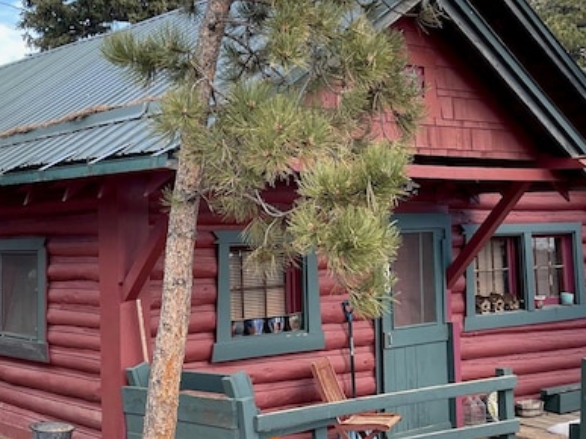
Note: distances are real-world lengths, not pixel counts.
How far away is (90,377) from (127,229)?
148cm

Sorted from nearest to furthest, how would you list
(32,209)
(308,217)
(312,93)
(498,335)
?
1. (308,217)
2. (312,93)
3. (32,209)
4. (498,335)

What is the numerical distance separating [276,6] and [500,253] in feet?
23.2

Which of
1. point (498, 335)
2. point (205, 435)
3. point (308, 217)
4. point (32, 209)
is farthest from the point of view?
point (498, 335)

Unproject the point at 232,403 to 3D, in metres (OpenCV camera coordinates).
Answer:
(-0.43, 1.30, 6.41)

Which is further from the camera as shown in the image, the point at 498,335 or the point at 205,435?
the point at 498,335

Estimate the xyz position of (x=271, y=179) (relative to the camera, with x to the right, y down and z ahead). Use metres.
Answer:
(-0.10, -0.20, 4.43)

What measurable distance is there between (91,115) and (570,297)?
6474 millimetres

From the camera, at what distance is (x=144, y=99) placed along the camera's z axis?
832 cm

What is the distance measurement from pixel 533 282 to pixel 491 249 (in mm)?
725

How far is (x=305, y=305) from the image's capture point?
8.73 metres

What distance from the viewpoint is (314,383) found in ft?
28.7

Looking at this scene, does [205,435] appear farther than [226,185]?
Yes

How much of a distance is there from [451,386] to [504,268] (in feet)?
12.7

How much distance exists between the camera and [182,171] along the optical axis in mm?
5109

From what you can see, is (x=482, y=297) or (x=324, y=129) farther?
(x=482, y=297)

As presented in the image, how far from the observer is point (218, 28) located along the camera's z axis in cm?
533

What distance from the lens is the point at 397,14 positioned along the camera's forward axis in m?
7.55

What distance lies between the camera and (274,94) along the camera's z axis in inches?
192

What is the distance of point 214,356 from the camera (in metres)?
8.05

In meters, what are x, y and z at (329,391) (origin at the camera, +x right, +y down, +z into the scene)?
(0.33, 1.59, 8.47)

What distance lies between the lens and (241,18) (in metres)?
6.03

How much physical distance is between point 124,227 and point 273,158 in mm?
3523
